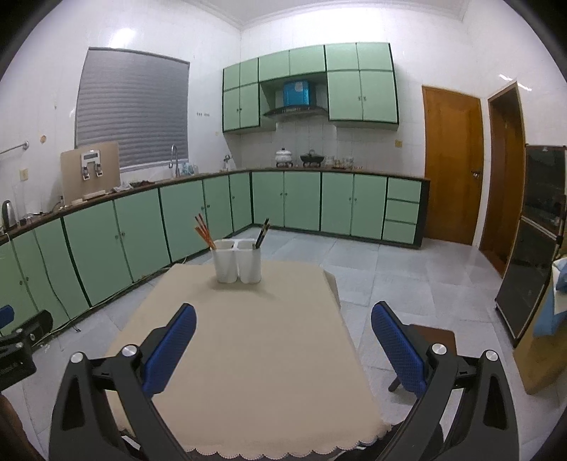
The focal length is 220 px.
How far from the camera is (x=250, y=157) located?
10.695 ft

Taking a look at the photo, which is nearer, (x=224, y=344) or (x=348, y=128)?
(x=224, y=344)

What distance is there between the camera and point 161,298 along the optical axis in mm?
580

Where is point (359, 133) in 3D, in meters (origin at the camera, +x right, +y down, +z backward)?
(0.986, -1.413, -2.467)

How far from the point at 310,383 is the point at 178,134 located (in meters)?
2.745

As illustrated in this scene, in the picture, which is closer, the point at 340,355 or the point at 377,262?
the point at 340,355

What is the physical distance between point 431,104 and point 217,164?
10.073 ft

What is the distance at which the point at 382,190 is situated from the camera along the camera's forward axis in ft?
6.906

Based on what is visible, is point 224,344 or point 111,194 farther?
point 111,194

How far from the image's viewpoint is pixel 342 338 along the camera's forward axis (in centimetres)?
44.5

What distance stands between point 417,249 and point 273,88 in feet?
9.392

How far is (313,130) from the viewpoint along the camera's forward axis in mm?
2713

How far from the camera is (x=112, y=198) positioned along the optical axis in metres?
1.209

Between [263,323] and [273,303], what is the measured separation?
8.4cm

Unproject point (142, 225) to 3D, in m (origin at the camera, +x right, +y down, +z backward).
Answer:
(-1.143, -0.130, -1.502)

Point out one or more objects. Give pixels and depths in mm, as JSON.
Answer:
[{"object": "white two-cup utensil holder", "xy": [236, 261], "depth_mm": 653}, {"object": "beige cloth", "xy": [248, 348], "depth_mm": 424}, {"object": "dark stool", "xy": [436, 335], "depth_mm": 716}]

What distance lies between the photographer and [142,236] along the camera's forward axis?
1.515 metres

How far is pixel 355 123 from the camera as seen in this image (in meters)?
2.200
